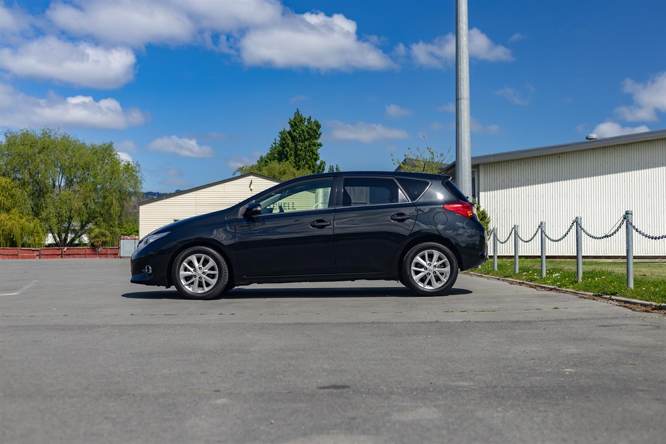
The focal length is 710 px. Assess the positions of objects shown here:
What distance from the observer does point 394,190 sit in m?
9.88

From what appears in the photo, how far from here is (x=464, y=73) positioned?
18250mm

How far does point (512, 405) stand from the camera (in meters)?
3.77

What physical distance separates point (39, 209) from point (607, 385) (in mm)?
58963

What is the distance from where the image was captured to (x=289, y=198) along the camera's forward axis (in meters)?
9.84

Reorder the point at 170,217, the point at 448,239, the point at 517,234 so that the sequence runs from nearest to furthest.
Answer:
the point at 448,239 < the point at 517,234 < the point at 170,217

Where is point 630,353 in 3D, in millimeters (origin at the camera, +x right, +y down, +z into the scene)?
(2161, 955, 5156)

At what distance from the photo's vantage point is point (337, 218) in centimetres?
961

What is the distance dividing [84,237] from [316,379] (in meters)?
60.3

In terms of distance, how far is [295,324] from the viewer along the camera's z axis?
6926 millimetres

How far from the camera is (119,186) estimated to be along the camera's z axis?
59.5m

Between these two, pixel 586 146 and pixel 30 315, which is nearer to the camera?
pixel 30 315

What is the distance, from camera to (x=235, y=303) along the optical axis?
9062 mm

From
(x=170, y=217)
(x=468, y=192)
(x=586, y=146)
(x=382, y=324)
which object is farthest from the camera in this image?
(x=170, y=217)

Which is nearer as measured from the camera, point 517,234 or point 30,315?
point 30,315

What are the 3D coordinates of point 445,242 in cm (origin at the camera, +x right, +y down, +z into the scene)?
(154, 29, 976)

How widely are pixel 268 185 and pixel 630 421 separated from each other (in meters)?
44.2

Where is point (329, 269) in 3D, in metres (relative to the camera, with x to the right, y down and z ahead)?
(-0.05, 0.64, 9.57)

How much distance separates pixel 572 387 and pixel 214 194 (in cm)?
4414

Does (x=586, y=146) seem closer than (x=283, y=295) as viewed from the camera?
No

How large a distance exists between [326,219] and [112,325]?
352 centimetres

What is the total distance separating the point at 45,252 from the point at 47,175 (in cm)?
814

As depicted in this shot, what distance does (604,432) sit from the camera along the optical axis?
10.8ft
